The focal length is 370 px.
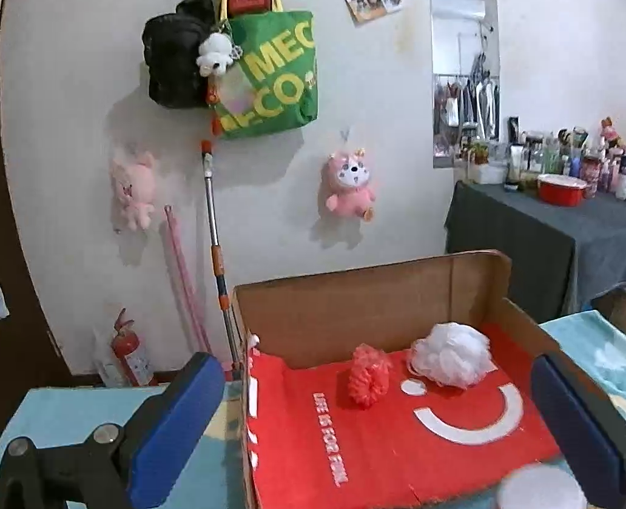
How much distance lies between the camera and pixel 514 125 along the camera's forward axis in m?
1.261

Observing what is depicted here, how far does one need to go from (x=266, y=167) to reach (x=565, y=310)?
1.043 metres

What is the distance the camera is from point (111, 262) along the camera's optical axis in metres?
1.341

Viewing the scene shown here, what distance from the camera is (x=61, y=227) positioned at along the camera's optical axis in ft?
4.153

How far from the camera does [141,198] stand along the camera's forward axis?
3.830ft

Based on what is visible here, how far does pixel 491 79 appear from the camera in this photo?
1.208m

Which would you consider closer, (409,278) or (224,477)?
(224,477)

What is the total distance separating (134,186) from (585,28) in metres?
1.980

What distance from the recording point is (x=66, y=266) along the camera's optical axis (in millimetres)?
1326

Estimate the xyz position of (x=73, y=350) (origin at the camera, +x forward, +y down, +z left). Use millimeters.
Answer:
(1474, 452, 1172)

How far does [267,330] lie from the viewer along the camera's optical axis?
47.1cm

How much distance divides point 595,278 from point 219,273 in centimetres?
113.2

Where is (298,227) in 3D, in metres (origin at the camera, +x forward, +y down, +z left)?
(1.367, -0.097, 0.055)

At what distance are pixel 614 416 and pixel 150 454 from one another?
0.354 feet

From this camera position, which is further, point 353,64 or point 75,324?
point 75,324

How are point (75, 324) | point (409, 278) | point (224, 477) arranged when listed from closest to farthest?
1. point (224, 477)
2. point (409, 278)
3. point (75, 324)

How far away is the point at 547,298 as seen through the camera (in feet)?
2.768
